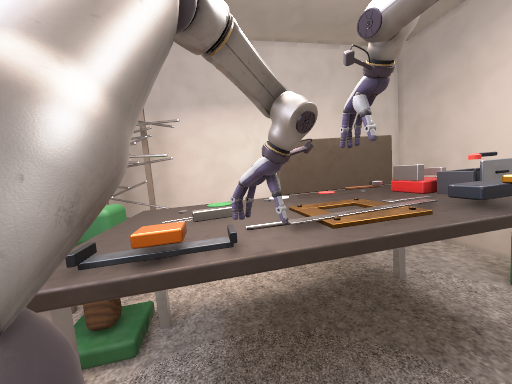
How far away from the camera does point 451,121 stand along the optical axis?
248.1cm

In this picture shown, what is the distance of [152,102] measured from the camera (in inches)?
96.61

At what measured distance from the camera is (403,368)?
1096 millimetres

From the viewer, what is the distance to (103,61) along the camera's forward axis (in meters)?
0.116

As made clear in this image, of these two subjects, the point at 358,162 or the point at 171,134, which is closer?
the point at 358,162

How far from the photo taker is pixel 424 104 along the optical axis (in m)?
2.764

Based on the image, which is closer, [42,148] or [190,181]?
[42,148]

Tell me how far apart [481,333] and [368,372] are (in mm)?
794

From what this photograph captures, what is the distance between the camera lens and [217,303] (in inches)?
70.04

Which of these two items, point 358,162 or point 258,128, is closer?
point 358,162

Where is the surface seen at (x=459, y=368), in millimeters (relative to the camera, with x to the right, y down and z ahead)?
(1024, 888, 1073)

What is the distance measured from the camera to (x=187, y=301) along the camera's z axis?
184.3 cm

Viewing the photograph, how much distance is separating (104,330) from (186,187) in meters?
1.553

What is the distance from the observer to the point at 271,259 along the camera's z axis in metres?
0.554

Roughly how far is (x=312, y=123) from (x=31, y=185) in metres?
0.417

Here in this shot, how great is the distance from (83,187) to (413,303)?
211.4cm

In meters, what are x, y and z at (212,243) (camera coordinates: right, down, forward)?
(-0.126, 0.149, 0.618)

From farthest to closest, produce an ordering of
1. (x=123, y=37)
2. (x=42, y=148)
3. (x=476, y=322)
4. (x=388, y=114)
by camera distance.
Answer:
1. (x=388, y=114)
2. (x=476, y=322)
3. (x=123, y=37)
4. (x=42, y=148)

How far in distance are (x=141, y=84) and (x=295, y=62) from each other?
10.279 feet

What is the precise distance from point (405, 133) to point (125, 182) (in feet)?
12.392

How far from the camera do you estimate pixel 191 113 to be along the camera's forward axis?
2.551 meters

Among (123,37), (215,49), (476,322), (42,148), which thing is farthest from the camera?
(476,322)

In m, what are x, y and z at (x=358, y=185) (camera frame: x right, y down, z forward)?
(0.915, -0.058, 1.904)
